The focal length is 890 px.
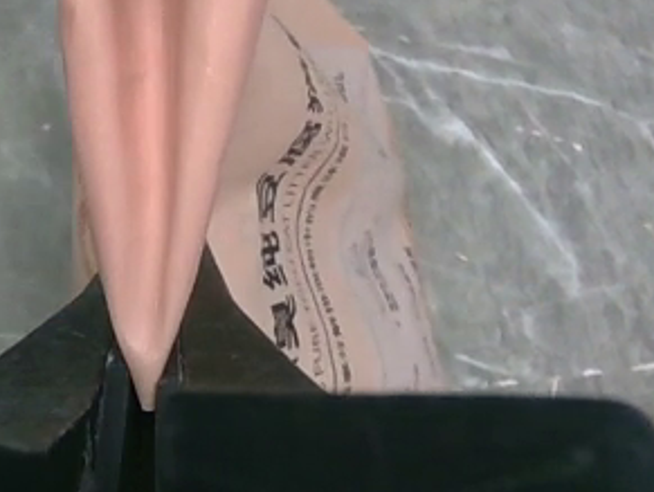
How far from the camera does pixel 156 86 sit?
99 millimetres

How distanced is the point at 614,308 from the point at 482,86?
0.12 meters

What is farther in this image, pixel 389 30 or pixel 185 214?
pixel 389 30

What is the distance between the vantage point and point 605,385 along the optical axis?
420mm

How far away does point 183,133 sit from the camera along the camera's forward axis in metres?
0.10

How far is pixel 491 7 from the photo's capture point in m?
0.42

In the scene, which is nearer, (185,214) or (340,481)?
(340,481)

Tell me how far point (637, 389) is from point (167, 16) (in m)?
0.37

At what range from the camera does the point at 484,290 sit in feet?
1.33

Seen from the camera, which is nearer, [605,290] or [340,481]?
[340,481]

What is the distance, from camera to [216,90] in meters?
0.10

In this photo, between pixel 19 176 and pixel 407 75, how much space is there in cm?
17.8

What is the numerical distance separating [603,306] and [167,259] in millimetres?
353

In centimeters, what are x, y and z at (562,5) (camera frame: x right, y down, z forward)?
(11.2, -11.5, 42.9)

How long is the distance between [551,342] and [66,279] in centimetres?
21.4

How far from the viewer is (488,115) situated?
414 millimetres

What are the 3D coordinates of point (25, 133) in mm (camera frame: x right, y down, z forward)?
(-125, -46, 352)

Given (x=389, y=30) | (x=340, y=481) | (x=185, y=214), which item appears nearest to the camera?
(x=340, y=481)

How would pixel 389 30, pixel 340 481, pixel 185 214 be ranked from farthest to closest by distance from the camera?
1. pixel 389 30
2. pixel 185 214
3. pixel 340 481

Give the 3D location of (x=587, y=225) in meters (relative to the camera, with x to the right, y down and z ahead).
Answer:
(0.117, -0.011, 0.423)

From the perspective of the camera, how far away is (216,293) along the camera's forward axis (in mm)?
110

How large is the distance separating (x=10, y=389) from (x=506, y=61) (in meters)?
0.37

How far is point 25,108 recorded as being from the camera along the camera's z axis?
0.35 meters
